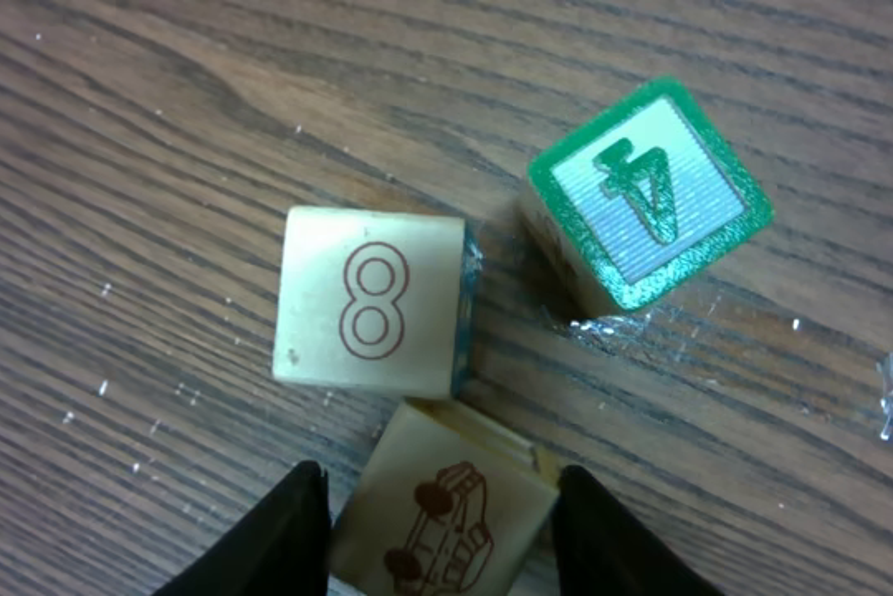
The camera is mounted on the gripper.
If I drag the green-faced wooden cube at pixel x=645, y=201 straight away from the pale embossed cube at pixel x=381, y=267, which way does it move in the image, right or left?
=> right
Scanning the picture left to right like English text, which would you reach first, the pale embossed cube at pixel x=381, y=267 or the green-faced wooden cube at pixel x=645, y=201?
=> the pale embossed cube
